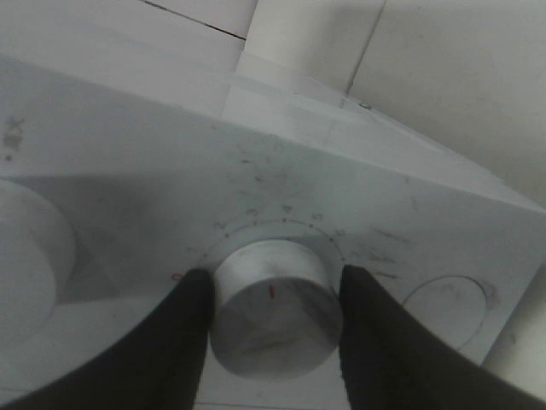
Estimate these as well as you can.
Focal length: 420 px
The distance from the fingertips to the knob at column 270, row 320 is 1.1 centimetres.
